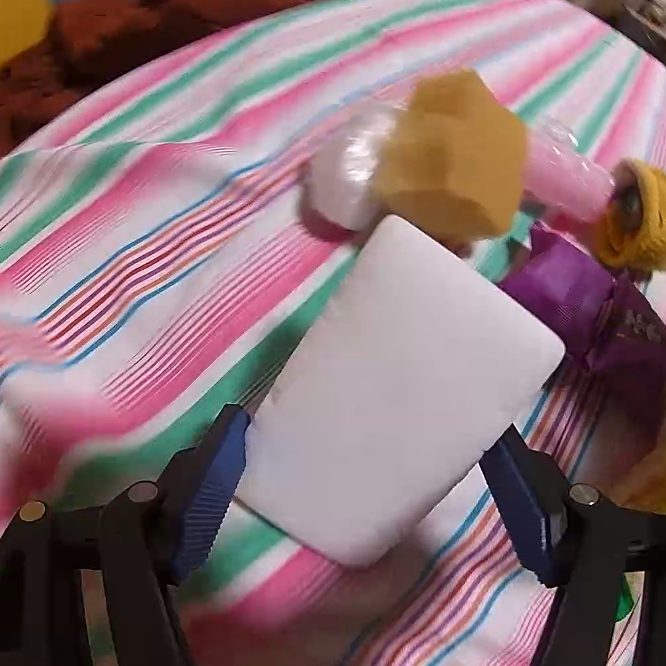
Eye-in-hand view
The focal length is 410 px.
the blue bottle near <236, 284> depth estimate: no blue bottle in view
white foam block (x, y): <397, 402>
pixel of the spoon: not in this picture
